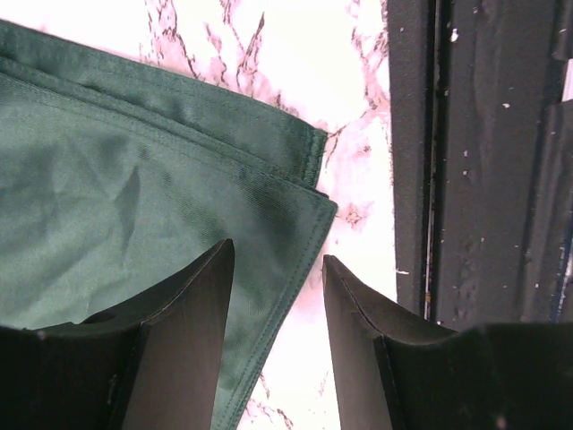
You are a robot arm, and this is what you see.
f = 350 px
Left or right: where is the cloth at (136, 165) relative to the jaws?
left

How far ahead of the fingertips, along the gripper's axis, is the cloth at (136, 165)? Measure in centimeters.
3.7

